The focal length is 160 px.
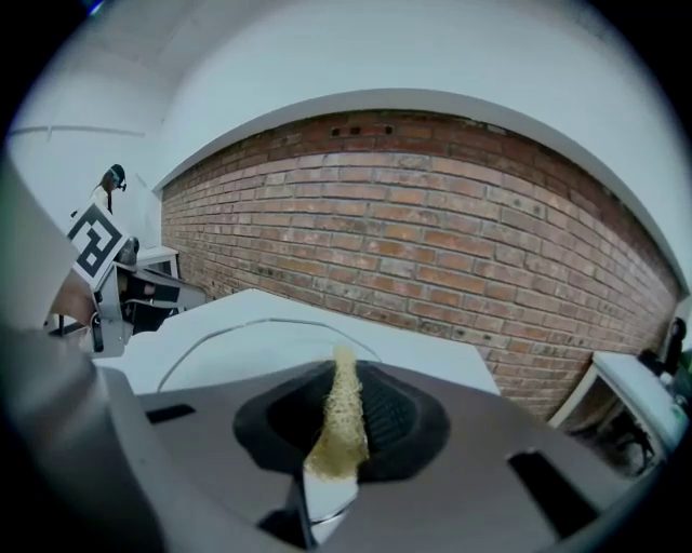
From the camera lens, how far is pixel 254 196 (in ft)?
2.137

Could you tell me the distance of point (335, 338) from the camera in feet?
1.253

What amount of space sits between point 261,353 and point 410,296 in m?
0.458

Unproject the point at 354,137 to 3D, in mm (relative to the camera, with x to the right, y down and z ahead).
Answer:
(22, -497, 467)

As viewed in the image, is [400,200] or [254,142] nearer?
[400,200]

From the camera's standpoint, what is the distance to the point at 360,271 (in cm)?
56.3

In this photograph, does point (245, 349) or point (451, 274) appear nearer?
point (245, 349)

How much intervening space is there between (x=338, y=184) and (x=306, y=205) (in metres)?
0.147

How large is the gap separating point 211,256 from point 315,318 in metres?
0.897

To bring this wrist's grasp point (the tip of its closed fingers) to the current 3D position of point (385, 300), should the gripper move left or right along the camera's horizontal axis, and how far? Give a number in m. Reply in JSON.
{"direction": "right", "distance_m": 0.137}

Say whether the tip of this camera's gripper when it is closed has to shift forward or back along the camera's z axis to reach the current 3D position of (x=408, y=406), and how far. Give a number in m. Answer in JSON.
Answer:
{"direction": "back", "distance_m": 0.049}

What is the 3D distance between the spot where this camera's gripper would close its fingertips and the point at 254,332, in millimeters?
337

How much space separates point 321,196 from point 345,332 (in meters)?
0.470

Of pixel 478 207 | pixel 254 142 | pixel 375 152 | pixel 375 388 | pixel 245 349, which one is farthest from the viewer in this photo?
pixel 254 142

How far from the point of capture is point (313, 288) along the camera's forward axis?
641 millimetres

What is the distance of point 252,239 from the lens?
701 mm

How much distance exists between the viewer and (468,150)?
362mm

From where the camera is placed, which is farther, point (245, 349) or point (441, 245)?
point (441, 245)

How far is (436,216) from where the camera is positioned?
448 mm

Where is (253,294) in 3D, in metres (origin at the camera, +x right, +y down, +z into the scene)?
(-0.345, 0.055, 0.551)

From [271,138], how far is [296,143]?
16.1 cm

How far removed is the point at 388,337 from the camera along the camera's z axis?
0.412 metres

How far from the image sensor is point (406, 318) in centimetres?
54.3

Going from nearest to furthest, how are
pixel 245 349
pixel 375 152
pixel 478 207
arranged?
pixel 245 349 < pixel 478 207 < pixel 375 152

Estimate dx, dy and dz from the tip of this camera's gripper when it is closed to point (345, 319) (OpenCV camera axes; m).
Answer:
(0.000, 0.066, 0.374)

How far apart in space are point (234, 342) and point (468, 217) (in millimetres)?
707

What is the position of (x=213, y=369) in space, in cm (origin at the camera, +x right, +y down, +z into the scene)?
(-24.0, 16.3, 22.2)
